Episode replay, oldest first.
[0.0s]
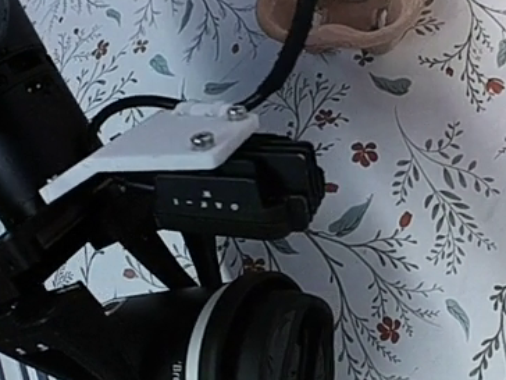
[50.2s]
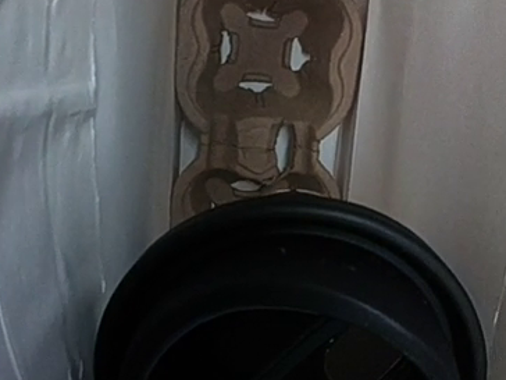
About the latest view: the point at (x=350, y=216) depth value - 8.8 cm
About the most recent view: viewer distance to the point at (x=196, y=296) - 7.9 cm
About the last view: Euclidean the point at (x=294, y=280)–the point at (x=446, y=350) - 3.2 cm
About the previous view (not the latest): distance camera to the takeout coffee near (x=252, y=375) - 16.3 cm
